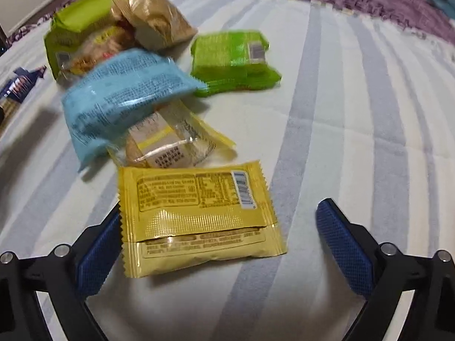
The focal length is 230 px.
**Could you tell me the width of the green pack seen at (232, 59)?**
around 2.2 inches

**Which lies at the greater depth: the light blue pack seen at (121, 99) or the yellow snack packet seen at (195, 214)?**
the light blue pack

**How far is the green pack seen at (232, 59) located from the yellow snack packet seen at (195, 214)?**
around 4.5 inches

